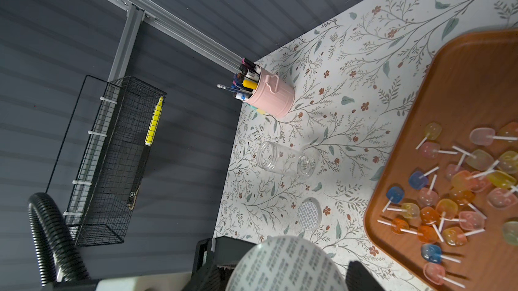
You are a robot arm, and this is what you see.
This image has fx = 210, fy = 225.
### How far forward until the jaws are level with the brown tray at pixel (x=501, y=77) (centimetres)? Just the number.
20.7

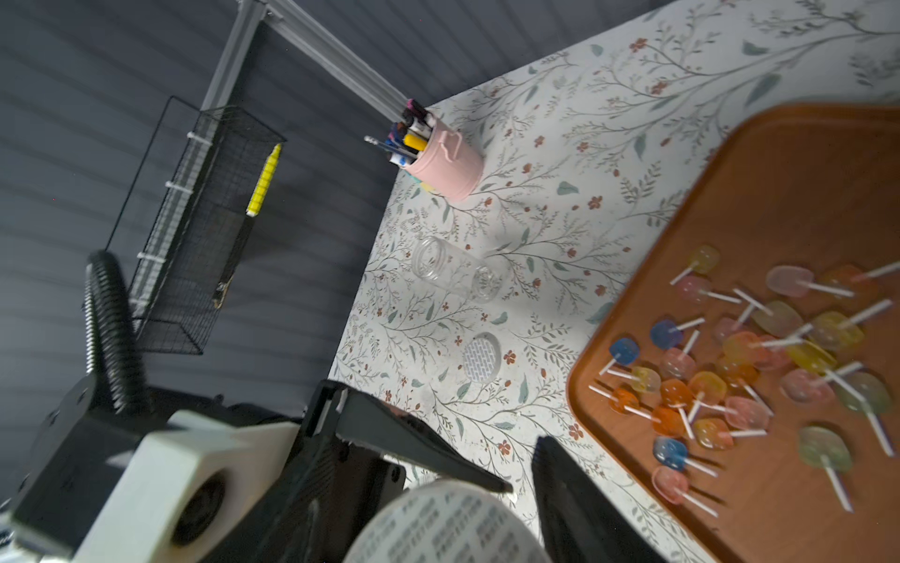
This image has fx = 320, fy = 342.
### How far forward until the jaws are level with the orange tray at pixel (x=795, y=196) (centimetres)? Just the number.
18.3

